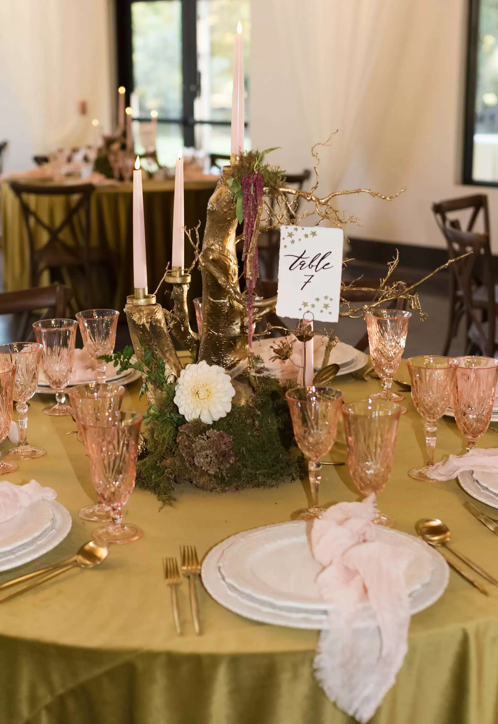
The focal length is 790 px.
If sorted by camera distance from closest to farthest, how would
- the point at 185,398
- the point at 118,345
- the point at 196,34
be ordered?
the point at 185,398 → the point at 118,345 → the point at 196,34

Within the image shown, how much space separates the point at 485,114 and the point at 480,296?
123 inches

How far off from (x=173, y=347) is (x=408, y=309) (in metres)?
2.03

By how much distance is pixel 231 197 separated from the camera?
1.20 m

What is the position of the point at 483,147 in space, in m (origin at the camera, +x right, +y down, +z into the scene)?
(1.82, -1.66, 6.18)

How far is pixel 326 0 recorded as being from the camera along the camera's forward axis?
20.9 feet

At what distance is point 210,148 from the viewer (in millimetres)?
8914

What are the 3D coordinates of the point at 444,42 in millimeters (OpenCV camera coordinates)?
(1515, -2473, 6145)

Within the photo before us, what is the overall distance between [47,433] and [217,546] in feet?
2.03

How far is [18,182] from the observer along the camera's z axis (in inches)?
195

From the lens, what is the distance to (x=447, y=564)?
37.1 inches

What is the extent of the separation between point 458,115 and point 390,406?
5727 millimetres

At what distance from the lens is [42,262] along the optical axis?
485 centimetres

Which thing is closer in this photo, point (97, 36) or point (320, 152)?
point (320, 152)

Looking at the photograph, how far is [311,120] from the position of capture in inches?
264

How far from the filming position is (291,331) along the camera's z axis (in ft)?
4.03

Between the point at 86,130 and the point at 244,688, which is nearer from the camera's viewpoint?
the point at 244,688

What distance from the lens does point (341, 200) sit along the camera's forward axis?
21.9 feet

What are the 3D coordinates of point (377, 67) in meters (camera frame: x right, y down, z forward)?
(1.03, -2.34, 6.33)

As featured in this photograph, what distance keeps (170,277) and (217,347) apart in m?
0.14

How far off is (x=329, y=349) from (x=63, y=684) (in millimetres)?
645

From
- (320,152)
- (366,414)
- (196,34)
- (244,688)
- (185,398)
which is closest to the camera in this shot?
(244,688)

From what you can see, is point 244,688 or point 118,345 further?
point 118,345
